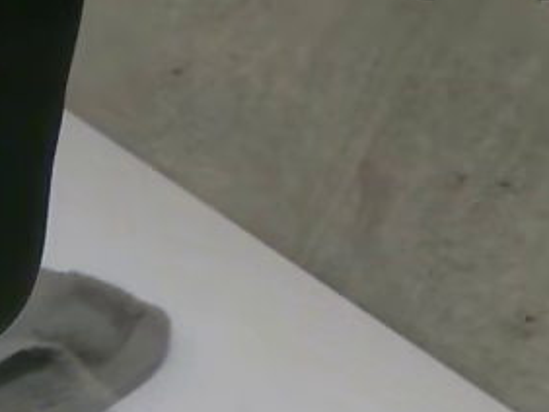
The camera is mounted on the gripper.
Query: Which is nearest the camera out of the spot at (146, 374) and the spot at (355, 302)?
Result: spot at (146, 374)
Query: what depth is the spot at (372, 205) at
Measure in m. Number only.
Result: 0.699
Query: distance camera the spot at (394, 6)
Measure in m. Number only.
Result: 0.675
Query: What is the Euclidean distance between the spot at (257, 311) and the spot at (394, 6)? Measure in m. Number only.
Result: 0.290
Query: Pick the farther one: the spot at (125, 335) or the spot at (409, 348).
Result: spot at (409, 348)
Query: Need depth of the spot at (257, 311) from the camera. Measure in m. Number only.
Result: 0.624
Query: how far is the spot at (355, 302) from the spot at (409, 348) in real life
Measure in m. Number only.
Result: 0.072
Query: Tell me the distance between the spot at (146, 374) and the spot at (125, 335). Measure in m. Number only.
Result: 0.028
